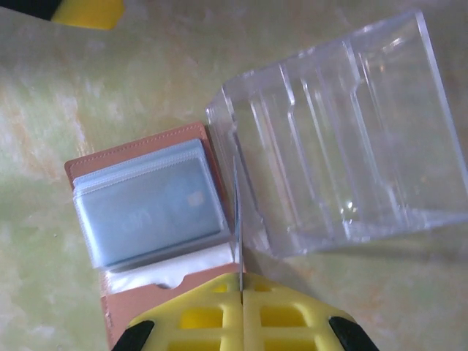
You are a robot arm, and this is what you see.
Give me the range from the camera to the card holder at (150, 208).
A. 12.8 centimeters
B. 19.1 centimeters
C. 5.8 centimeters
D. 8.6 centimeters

B

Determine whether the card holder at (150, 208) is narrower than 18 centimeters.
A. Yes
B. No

A

